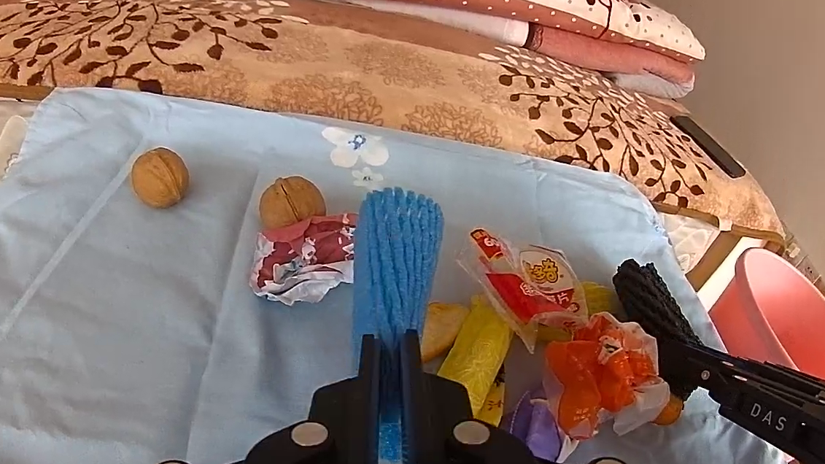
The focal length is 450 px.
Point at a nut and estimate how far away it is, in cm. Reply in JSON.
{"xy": [295, 199], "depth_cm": 22.8}
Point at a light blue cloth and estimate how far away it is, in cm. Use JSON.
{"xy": [93, 337], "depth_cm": 16.6}
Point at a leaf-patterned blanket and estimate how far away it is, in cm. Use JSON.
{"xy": [270, 51], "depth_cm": 40.4}
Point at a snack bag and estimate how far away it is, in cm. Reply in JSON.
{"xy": [530, 284], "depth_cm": 19.2}
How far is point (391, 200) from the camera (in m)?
0.16
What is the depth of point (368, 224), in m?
0.15
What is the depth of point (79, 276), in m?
0.18
